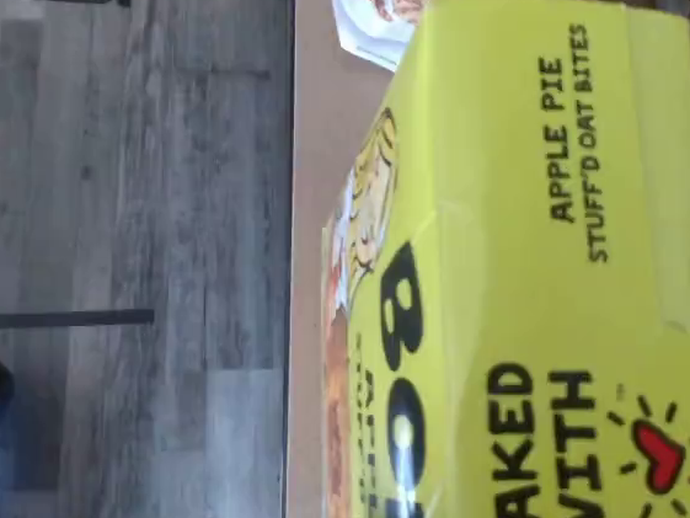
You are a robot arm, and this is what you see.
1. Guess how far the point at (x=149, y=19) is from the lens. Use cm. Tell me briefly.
Somewhere near 107.1 cm.
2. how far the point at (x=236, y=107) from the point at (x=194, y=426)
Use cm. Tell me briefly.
approx 43.7 cm
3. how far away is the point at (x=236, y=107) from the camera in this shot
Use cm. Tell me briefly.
It's roughly 104.9 cm from the lens.
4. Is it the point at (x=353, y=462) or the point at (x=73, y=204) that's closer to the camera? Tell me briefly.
Closer: the point at (x=353, y=462)
